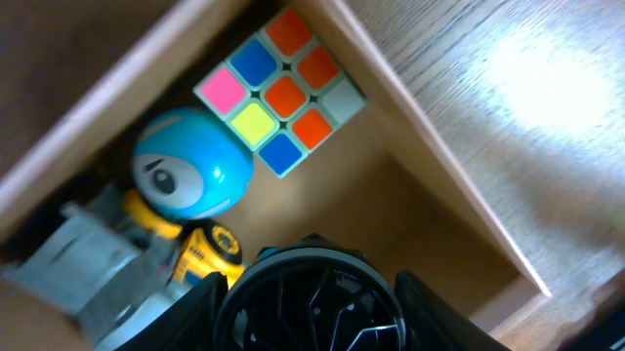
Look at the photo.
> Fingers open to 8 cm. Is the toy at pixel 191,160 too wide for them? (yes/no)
No.
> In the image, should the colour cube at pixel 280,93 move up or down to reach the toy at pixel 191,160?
Down.
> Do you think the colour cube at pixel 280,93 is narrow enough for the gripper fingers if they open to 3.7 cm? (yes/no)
No.
